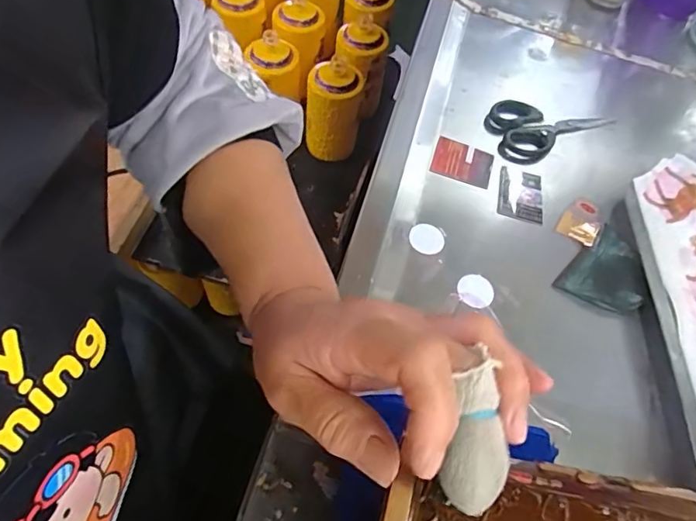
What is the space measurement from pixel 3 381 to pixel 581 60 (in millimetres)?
575

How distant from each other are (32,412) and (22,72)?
139mm

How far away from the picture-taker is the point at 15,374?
0.214 meters

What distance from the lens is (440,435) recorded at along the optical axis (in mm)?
174

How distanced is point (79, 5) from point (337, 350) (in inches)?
6.75

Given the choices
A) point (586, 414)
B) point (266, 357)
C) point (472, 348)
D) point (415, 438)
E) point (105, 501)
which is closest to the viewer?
point (415, 438)

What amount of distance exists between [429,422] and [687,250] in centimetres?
36.8

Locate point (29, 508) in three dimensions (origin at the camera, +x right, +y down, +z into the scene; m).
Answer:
(-0.146, 0.113, 0.241)

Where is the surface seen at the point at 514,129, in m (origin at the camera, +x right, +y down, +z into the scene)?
(0.151, -0.119, 0.474)

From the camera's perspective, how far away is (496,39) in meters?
0.548

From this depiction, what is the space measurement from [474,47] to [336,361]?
1.424 feet

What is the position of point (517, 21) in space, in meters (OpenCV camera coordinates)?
(0.185, -0.261, 0.571)

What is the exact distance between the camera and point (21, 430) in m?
0.222

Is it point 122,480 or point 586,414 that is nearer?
point 122,480

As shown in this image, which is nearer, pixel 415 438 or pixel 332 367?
pixel 415 438

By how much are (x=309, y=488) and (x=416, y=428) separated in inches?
5.71

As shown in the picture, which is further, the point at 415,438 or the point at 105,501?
the point at 105,501

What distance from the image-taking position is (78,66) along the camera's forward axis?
222 millimetres

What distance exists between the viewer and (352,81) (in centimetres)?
80.5

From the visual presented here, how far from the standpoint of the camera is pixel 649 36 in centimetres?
64.0

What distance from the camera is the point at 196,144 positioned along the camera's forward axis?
313mm

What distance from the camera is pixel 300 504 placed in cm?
29.1

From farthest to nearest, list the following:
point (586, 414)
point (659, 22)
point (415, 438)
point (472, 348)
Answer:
point (659, 22) → point (586, 414) → point (472, 348) → point (415, 438)
